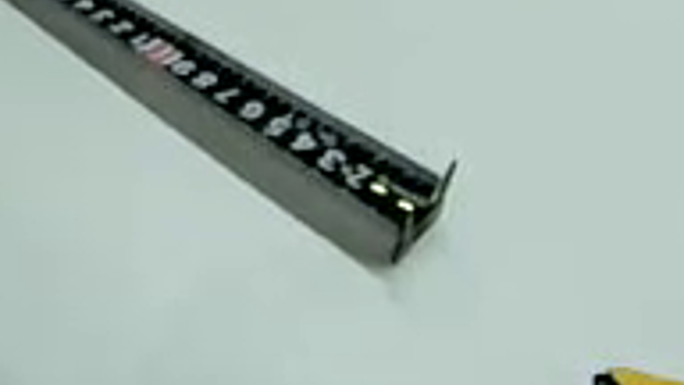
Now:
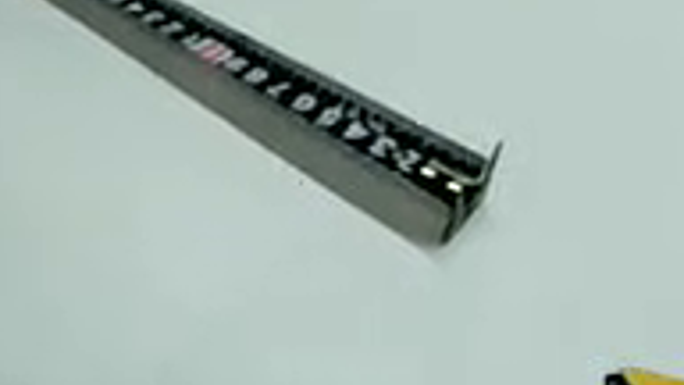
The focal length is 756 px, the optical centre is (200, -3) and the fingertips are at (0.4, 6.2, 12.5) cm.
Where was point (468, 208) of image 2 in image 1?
[418, 229]
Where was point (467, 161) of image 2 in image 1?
[419, 179]
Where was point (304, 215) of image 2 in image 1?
[256, 225]
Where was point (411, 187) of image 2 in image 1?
[360, 205]
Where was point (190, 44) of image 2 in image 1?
[139, 45]
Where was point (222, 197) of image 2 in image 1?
[165, 207]
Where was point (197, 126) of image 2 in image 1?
[146, 130]
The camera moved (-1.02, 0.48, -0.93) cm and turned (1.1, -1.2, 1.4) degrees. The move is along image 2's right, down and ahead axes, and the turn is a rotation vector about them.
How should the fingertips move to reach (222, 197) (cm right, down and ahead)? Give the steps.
In image 1: (165, 207)
Lens distortion: small
Corrected for the turn = (165, 207) rotated by (-1.1, 1.2, -1.4) degrees = (186, 223)
Disparity in x = 186 - 222 = -36 px
Pixels from centre = 186 - 200 = -14 px
Depth = (focal length × move right - pixels from centre × move ahead) / disparity = (756 × (-1.02) - (-14) × (-0.93)) / (-36) = (-771.12 - 13.02) / (-36) = -784.14 / (-36) = 21.8 cm
Right of the camera = (x - centre x) × depth / focal length = (222 - 200) × 21.8 / 756 = 0.6 cm
Down from the camera = (y - centre y) × depth / focal length = (197 - (-3)) × 21.8 / 756 = 5.8 cm
Offset = (right, down, depth) - fingertips = (0.6, 5.8, 21.8) - (0.4, 6.2, 12.5) = (0.2, -0.4, 9.3) cm
Between the fingers? no
